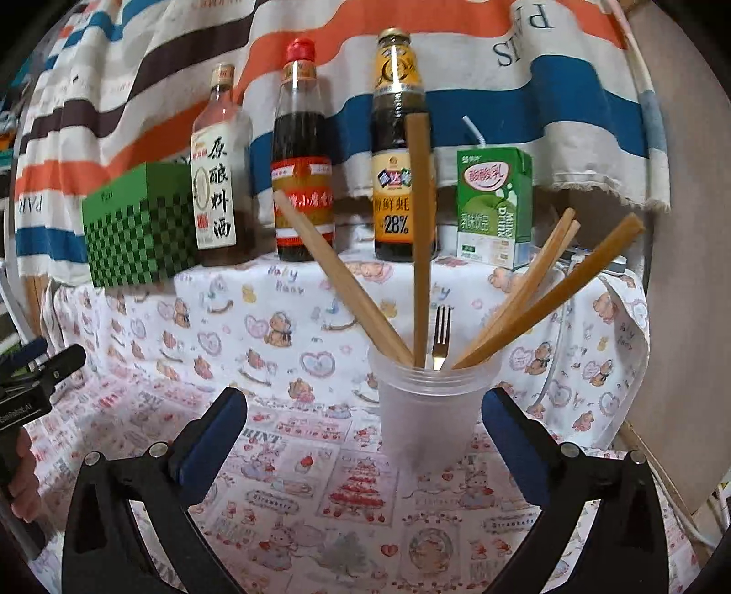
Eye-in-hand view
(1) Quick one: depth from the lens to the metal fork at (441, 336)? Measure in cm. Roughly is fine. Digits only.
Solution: 19
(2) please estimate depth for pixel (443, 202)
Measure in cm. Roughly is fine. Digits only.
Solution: 31
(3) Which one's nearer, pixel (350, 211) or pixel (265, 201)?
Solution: pixel (265, 201)
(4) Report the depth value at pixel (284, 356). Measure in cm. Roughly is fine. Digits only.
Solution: 28
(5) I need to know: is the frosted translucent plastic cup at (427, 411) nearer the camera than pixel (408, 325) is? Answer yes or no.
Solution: Yes.
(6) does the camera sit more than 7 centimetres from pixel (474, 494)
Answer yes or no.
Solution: Yes.
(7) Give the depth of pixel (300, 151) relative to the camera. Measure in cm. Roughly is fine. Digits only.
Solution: 23
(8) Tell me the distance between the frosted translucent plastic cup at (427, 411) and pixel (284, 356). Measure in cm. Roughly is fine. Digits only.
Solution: 17
